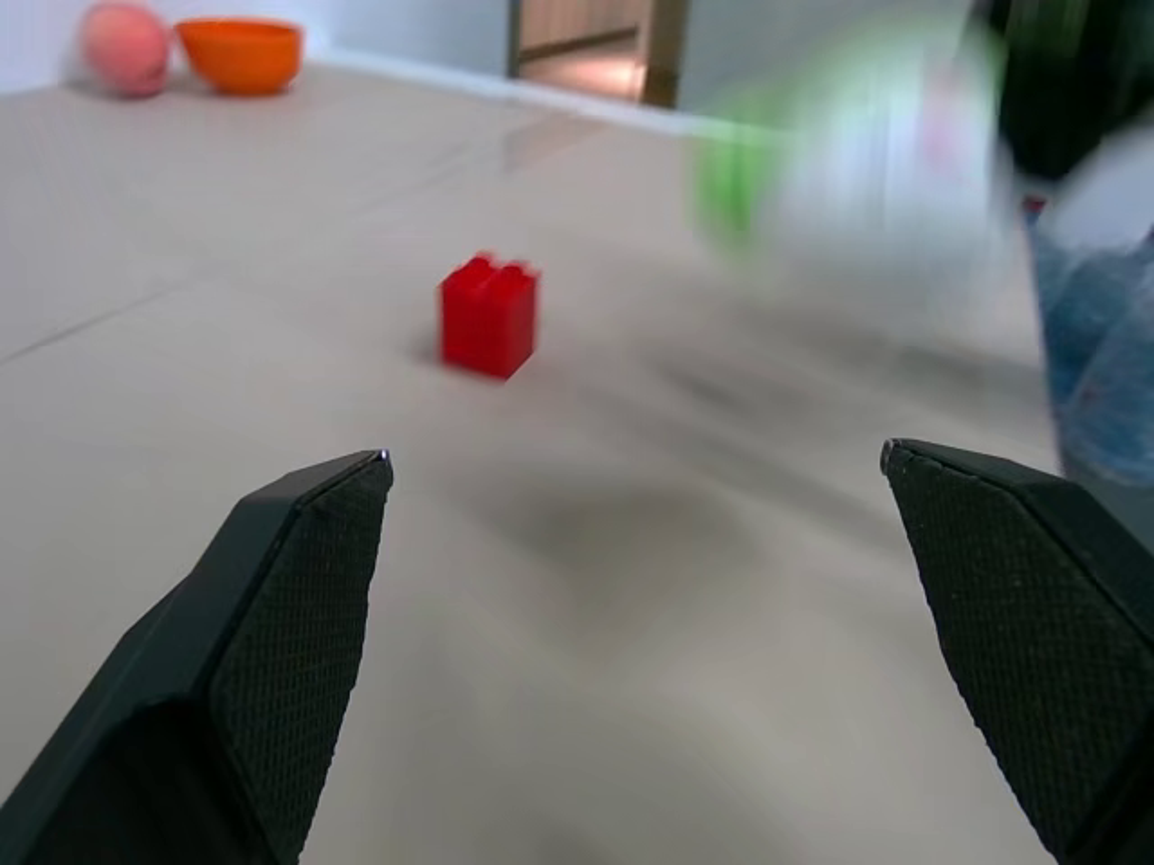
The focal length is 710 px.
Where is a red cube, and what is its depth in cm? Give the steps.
Location: (487, 318)
Opposite edges: (484, 375), (490, 254)
Size in pixels = √((490 - 484)² + (375 - 254)²) = 121 px
Physical size ≈ 4.9 cm
Distance = focal length · physical size / size in pixels = 710 · 4.9 / 121 = 28.8 cm
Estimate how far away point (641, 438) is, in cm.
26.2
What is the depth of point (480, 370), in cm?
28.6
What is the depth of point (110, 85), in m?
0.59
